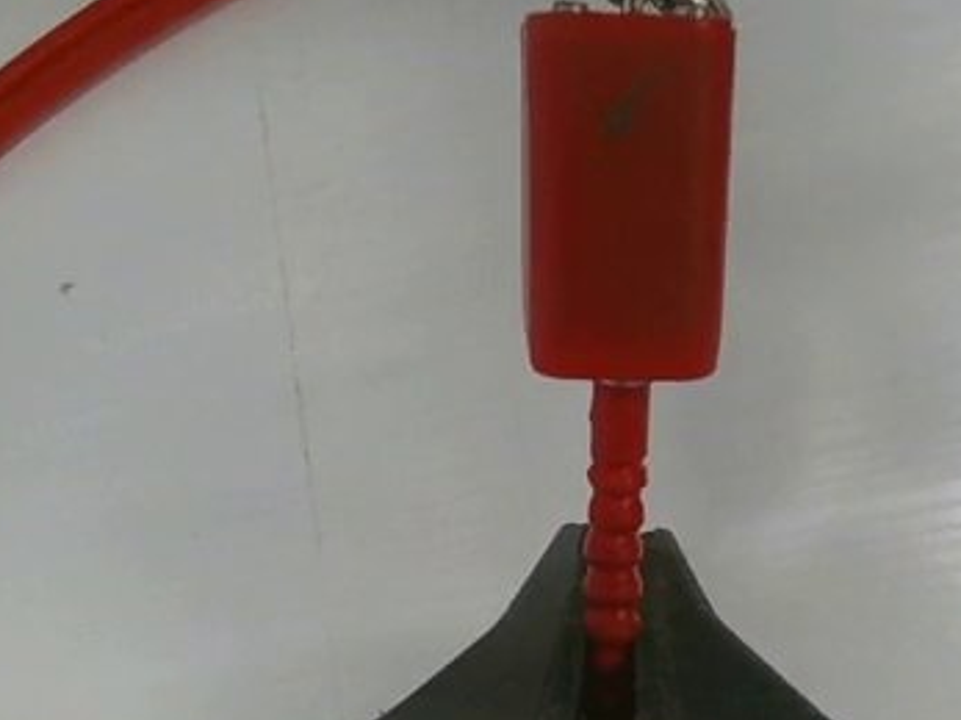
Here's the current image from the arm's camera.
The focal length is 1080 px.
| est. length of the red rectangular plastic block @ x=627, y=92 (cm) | 3.0 |
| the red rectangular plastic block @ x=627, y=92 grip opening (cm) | 1.6 |
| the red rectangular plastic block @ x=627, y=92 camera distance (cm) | 8.6 |
